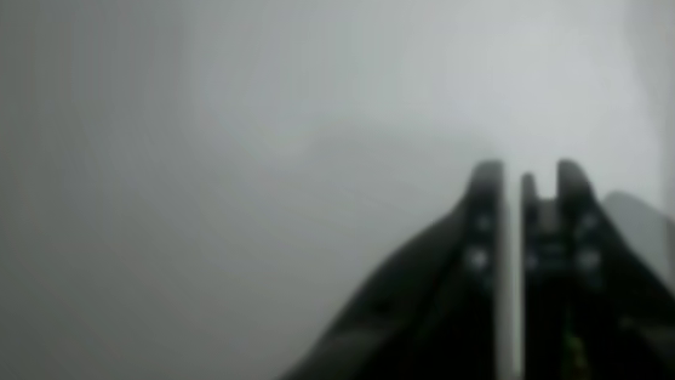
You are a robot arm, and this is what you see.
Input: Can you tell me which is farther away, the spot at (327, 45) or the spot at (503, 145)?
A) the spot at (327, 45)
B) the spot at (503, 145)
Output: A
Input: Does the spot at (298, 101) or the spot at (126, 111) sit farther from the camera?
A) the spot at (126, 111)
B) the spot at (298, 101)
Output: A
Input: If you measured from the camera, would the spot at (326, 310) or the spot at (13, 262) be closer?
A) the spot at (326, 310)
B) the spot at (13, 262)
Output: A
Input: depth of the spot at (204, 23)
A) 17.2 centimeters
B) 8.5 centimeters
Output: A
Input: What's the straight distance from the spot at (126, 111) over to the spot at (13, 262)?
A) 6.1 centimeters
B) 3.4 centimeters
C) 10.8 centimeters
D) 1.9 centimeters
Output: A
